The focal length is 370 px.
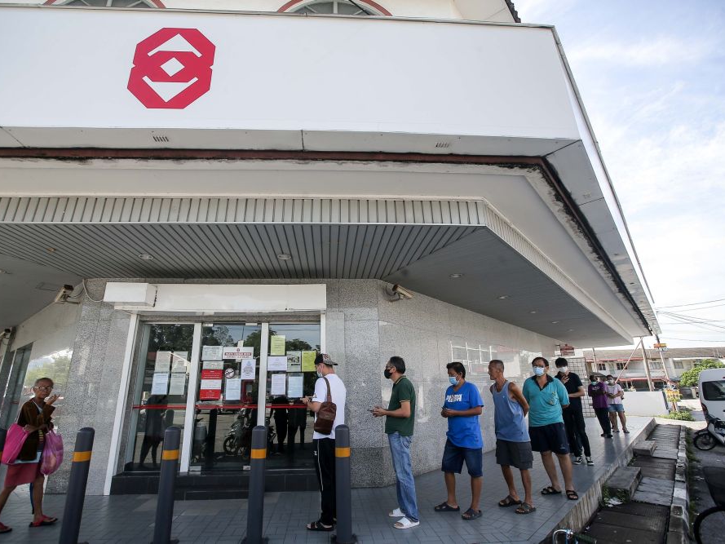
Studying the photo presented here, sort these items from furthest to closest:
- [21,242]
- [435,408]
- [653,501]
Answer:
[435,408] > [653,501] > [21,242]

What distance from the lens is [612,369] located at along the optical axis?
50834 millimetres

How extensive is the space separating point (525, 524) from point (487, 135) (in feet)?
13.3

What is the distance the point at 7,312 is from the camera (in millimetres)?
9188

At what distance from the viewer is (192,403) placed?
588cm

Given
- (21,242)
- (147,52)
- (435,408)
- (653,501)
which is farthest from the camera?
(435,408)

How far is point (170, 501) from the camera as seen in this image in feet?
11.3

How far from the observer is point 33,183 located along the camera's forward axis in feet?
13.2

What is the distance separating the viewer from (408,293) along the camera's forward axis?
6726 mm

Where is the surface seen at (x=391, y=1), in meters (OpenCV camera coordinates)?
(0.47, -4.41, 6.13)

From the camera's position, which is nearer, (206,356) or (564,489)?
(564,489)

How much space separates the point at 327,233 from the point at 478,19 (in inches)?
187

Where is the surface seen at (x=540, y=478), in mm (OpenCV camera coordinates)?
(2775, 3234, 5995)

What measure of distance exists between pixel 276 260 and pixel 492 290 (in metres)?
4.39

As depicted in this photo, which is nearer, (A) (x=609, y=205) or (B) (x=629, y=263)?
(A) (x=609, y=205)

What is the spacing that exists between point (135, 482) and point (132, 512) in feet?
3.10

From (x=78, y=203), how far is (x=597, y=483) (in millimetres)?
7789

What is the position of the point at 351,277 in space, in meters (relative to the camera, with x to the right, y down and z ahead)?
(-0.21, 0.10, 6.43)

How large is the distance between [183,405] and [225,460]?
1104mm

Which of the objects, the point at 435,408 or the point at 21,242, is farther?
the point at 435,408

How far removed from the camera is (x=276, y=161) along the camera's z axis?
151 inches

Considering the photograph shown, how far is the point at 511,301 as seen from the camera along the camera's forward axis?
28.1ft

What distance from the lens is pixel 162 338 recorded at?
622cm
